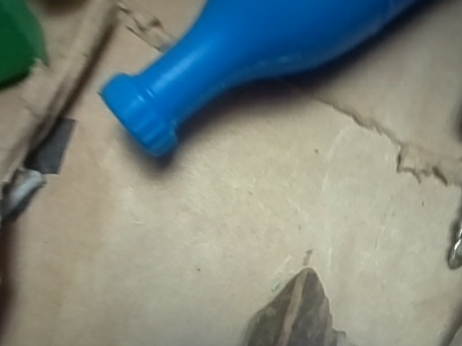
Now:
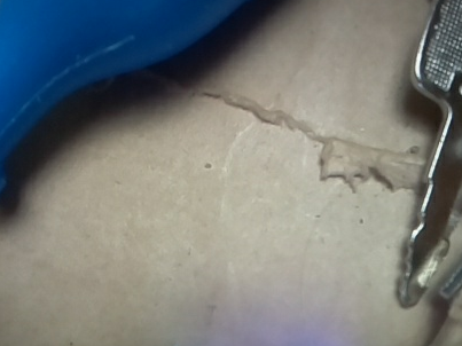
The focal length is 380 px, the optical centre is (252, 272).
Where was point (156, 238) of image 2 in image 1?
[273, 198]
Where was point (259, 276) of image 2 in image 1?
[346, 234]
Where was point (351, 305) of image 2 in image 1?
[410, 262]
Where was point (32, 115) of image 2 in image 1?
[209, 95]
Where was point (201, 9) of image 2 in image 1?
[338, 42]
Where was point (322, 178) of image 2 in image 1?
[398, 170]
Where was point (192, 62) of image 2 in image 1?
[311, 76]
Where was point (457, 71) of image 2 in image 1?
out of view
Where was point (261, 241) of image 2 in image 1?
[350, 209]
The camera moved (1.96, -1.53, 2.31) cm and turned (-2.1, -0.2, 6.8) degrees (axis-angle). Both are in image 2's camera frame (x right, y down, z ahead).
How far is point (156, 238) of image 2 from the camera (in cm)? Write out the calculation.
Same point in image 1: (273, 198)
Lens distortion: small
Without the rotation = (273, 198) rotated by (2.1, 0.2, -6.8) degrees = (265, 181)
Parallax in x = 265 − 156 = 109 px
Pixels from centre = 265 − 252 = 13 px
Depth = (focal length × move right − pixels from centre × move ahead) ÷ parallax = (380 × 1.96 − 13 × 2.31) ÷ 109 = (744.8 − 30.03) ÷ 109 = 714.77 ÷ 109 = 6.6 cm
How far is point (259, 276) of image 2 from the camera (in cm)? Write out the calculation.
Same point in image 1: (346, 234)
Lens distortion: small
Without the rotation = (346, 234) rotated by (2.1, 0.2, -6.8) degrees = (342, 209)
Parallax in x = 342 − 259 = 83 px
Pixels from centre = 342 − 252 = 90 px
Depth = (focal length × move right − pixels from centre × move ahead) ÷ parallax = (380 × 1.96 − 90 × 2.31) ÷ 83 = (744.8 − 207.9) ÷ 83 = 536.9 ÷ 83 = 6.5 cm
